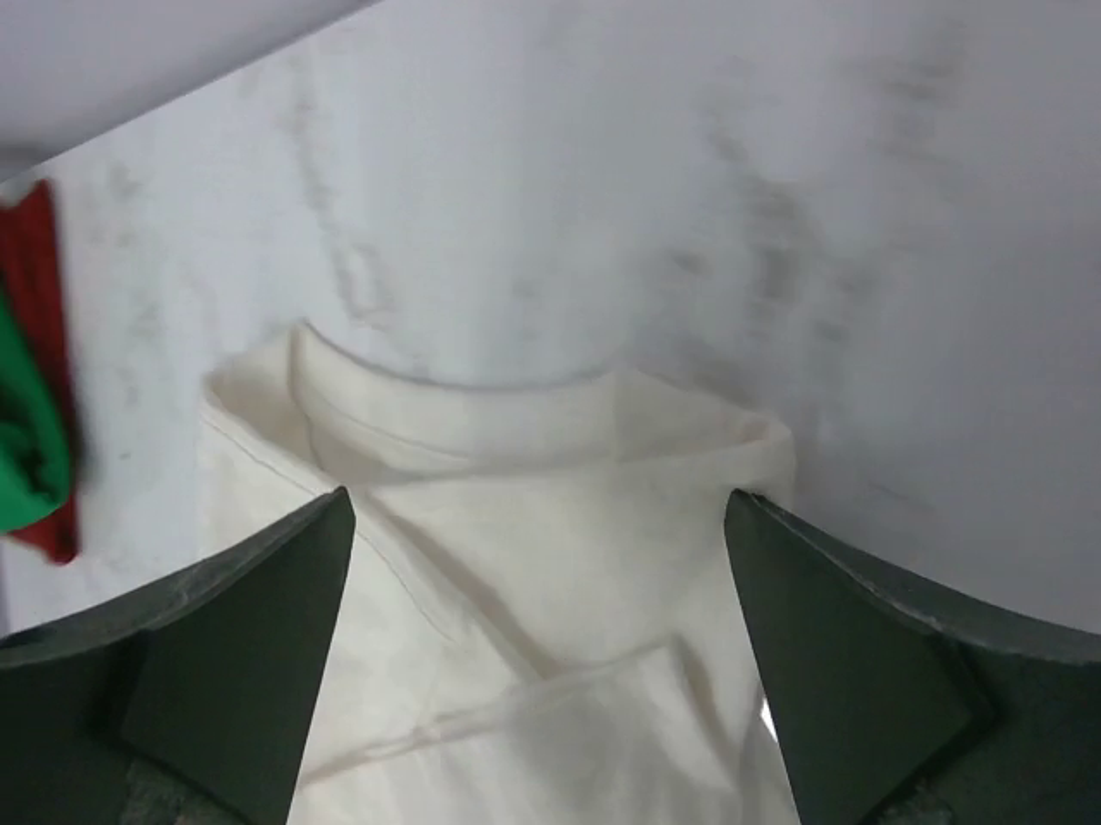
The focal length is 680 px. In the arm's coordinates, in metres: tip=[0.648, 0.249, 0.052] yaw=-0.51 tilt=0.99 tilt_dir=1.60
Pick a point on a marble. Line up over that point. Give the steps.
Marble: pixel (688, 207)
Spot straight below the gripper: (613, 488)
Error right in the picture ≈ 0.022 m
Error up in the picture ≈ 0.067 m
Picture right, in the arm's axes = (cos(yaw), sin(yaw)) = (cos(-0.51), sin(-0.51)) = (0.873, -0.488)
Picture up, in the arm's axes = (-sin(yaw), cos(yaw)) = (0.488, 0.873)
Move = error right · picture right + error up · picture up = 0.022 · (0.873, -0.488) + 0.067 · (0.488, 0.873) = (0.052, 0.048) m
New position = tip + move = (0.648, 0.249) + (0.052, 0.048) = (0.700, 0.297) m
Length of the move = √(0.052² + 0.048²) = 0.071 m
Lined up before moving (within 0.02 m)? 0.071 ≥ 0.02, so no
